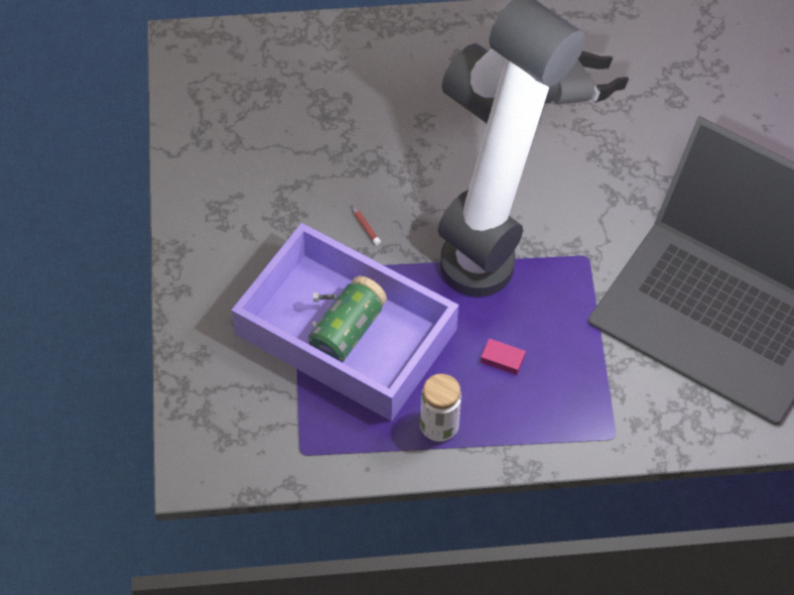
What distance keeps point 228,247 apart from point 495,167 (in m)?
0.52

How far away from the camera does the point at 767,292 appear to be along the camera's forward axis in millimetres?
2707

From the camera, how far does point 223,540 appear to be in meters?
3.29

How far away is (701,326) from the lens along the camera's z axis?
2.67 meters

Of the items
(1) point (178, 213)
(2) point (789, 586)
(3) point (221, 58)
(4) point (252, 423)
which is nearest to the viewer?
(2) point (789, 586)

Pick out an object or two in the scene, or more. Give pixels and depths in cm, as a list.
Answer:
- jar [441,408]: 247.4 cm
- block [502,357]: 262.7 cm

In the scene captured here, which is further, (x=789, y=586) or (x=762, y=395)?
(x=762, y=395)

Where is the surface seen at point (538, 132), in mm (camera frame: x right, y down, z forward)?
(250, -292, 2901)

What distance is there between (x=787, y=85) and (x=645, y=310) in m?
0.57

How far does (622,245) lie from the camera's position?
2.77 metres

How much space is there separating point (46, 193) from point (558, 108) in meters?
1.37

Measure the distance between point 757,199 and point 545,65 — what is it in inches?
21.23

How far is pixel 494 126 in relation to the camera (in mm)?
2463

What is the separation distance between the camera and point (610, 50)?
3006mm

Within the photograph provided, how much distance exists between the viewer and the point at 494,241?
102.12 inches

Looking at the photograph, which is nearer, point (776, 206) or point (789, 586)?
point (789, 586)

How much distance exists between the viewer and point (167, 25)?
3.03m

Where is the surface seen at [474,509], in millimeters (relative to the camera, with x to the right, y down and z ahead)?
(158, 431, 3335)
